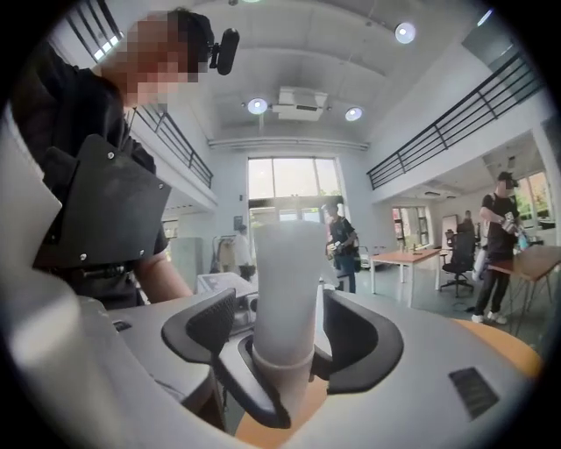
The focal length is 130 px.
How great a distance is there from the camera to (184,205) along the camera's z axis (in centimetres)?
445.3

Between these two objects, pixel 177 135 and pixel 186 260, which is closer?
pixel 177 135

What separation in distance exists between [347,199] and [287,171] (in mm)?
2788

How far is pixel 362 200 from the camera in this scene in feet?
16.982

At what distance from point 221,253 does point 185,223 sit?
1.960m

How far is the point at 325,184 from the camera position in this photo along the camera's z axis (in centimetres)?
552.3

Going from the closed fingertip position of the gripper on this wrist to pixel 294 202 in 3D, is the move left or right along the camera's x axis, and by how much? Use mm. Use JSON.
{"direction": "right", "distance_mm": 630}

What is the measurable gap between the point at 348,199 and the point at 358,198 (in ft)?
1.822

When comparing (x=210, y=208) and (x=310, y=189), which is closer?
(x=210, y=208)

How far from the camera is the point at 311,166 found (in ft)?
18.370

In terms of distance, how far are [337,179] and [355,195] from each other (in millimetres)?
1109

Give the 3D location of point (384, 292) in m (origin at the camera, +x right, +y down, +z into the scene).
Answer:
(2.424, 1.586, 2.388)

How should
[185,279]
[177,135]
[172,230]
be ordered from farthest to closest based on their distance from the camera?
1. [172,230]
2. [185,279]
3. [177,135]

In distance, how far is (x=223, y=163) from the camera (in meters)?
4.927

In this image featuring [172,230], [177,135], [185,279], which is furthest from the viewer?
[172,230]

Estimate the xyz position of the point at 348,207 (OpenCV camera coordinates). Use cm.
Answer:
(283.8, -68.5, 507.8)

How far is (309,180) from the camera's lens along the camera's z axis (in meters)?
5.490

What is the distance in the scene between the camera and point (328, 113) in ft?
14.186

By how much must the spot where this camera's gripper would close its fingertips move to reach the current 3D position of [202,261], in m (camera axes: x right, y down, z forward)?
(-2.765, 1.315, 4.201)

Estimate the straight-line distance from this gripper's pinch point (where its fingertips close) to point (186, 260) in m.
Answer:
4.949

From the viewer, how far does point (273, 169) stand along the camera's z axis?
17.654 feet

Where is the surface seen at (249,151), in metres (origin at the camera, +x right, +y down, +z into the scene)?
(-1.278, -3.079, 5.119)

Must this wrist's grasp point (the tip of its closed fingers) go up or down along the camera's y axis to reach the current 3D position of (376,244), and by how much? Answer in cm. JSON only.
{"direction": "down", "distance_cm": 81.3}

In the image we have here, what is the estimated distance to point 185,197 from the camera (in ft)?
9.691

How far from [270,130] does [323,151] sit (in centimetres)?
250.9

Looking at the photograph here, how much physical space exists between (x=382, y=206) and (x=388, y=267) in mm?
2812

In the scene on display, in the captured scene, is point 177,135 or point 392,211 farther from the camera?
point 392,211
